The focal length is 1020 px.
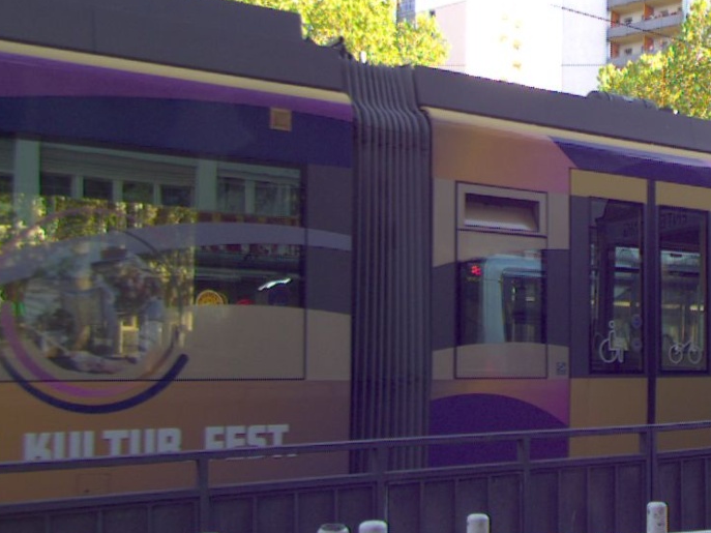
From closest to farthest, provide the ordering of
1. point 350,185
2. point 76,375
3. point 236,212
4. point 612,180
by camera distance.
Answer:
1. point 76,375
2. point 236,212
3. point 350,185
4. point 612,180

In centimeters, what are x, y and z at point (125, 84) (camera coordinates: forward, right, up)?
(605, -122, 95)

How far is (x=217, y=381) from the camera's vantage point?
6147mm

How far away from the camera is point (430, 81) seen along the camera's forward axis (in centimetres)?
704

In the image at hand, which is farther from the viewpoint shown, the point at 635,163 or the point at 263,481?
the point at 635,163

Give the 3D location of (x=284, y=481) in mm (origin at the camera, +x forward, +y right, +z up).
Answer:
(6340, -414, -1252)

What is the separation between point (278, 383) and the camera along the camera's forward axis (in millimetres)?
6371

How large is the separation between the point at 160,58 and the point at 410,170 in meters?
1.61

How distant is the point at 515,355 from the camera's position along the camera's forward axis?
697cm

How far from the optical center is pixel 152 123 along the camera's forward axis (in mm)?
6105

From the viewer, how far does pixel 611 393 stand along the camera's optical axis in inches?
287

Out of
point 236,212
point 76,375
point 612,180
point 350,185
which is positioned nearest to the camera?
point 76,375

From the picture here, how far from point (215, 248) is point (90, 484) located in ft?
4.63

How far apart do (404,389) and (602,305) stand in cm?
169

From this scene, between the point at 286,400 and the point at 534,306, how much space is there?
1.98m

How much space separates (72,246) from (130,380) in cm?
75

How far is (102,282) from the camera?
599 centimetres

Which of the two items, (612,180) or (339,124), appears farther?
(612,180)

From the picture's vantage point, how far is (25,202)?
19.2 ft

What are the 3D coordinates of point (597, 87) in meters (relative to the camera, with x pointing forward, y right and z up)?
(8.09, 1.94, 1.40)

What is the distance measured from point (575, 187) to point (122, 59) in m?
3.07

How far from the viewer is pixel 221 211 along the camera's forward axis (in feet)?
20.5
